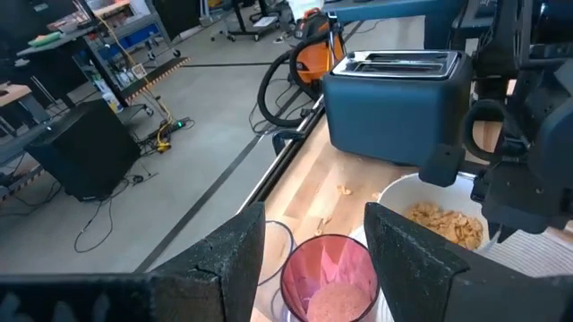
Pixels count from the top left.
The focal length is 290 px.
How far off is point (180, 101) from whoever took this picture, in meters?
3.45 m
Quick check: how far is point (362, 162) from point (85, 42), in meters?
3.41 m
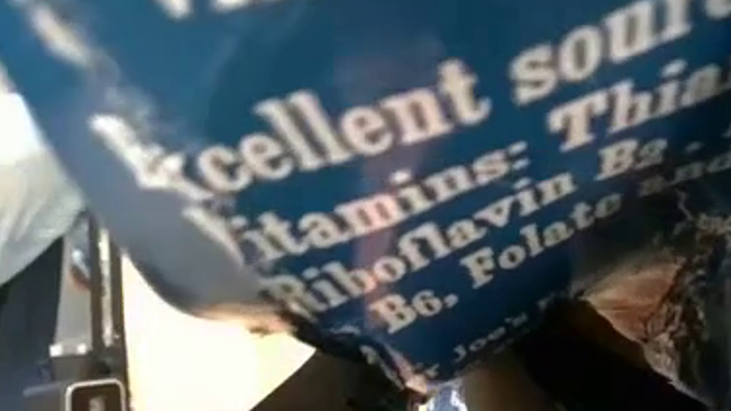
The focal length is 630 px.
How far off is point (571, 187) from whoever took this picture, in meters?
0.06 m
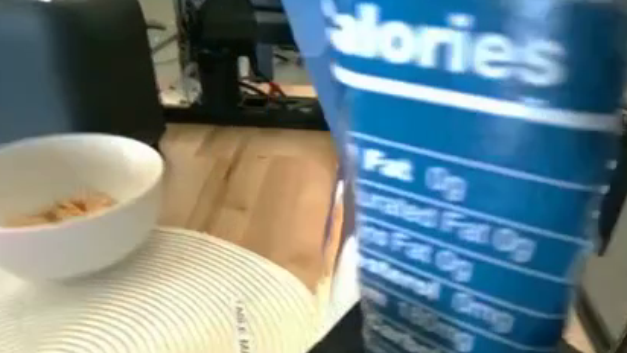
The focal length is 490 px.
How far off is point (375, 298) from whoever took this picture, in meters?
0.07 m
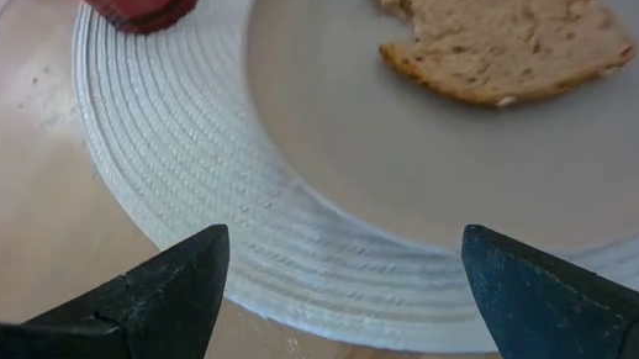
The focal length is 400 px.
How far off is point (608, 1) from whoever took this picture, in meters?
0.16 m
